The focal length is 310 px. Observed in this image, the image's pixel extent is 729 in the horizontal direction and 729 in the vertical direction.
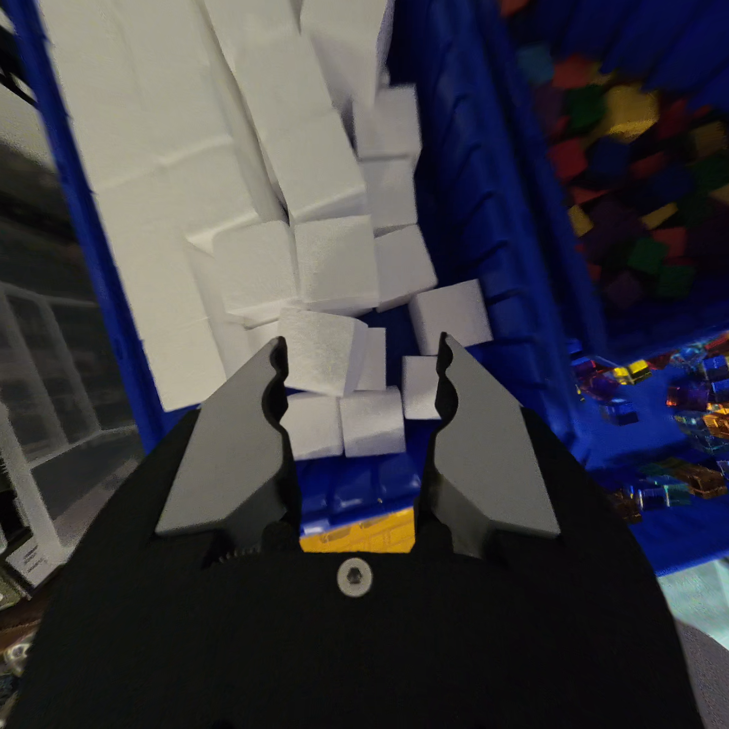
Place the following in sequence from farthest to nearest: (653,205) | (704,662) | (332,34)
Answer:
1. (704,662)
2. (653,205)
3. (332,34)

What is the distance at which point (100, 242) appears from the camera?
0.670 feet

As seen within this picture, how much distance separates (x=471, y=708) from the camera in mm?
38

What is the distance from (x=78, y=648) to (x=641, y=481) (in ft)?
1.576

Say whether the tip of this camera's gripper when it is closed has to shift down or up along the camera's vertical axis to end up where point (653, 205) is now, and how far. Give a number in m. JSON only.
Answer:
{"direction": "up", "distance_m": 0.113}

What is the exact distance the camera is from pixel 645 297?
0.249 m

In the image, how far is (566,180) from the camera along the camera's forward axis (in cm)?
25.0

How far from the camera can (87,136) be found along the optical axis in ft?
0.644

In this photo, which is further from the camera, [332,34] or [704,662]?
[704,662]

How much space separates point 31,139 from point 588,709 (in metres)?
0.565

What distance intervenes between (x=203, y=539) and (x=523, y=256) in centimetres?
21.0

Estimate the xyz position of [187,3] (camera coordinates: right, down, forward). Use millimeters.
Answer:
(-110, -225, 191)

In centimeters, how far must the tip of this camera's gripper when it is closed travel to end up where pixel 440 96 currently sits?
19.3

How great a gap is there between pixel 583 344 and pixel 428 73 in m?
0.222

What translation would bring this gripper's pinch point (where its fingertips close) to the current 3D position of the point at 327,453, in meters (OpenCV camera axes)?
(-0.029, 0.086, 0.094)

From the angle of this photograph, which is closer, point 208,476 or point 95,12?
point 208,476

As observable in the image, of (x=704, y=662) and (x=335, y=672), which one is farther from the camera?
(x=704, y=662)

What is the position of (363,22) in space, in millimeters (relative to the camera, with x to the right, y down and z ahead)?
(-1, -209, 187)

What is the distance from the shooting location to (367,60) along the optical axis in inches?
7.90

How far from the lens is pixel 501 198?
0.193 meters

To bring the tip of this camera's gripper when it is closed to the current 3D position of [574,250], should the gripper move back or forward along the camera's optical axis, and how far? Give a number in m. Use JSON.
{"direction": "forward", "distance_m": 0.043}

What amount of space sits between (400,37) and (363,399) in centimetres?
28.9

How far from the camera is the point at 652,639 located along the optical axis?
0.046 m

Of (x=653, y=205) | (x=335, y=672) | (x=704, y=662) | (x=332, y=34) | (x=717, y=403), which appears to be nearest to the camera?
(x=335, y=672)

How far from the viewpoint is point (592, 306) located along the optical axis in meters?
0.199

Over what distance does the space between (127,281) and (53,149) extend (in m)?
0.096

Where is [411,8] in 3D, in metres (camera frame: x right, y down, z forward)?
(0.033, -0.249, 0.214)
